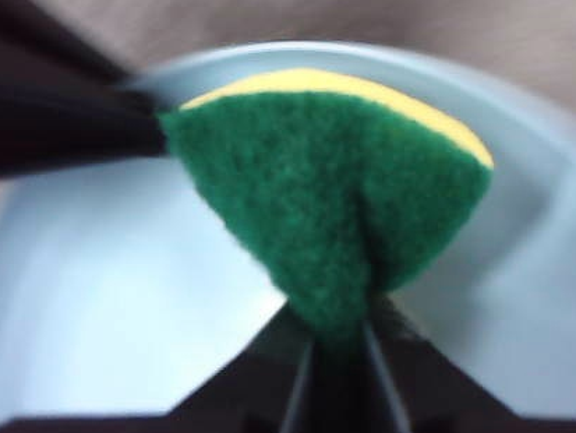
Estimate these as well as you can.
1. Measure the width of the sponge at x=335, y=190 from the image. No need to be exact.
Approximately 5 cm.
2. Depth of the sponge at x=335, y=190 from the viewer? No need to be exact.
Approximately 14 cm.
